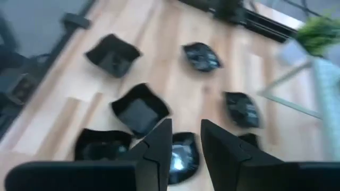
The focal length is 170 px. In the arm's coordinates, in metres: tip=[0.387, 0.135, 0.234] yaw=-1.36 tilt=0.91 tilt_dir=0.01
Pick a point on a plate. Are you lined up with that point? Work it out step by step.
Plate: pixel (183, 154)
Spot straight below the gripper: (144, 171)
Offset right in the picture ≈ 0.067 m
Offset up in the picture ≈ 0.028 m
Picture right, in the arm's axes = (cos(yaw), sin(yaw)) = (cos(-1.36), sin(-1.36)) = (0.209, -0.978)
Picture up, in the arm's axes = (-sin(yaw), cos(yaw)) = (0.978, 0.209)
Move = offset right × picture right + offset up × picture up = 0.067 × (0.209, -0.978) + 0.028 × (0.978, 0.209) = (0.041, -0.060) m
Target = tip + move = (0.387, 0.135) + (0.041, -0.060) = (0.428, 0.075) m
Length of the move = √(0.041² + (-0.060)²) = 0.073 m
Lined up (within 0.02 m)? 0.073 ≥ 0.02, so no
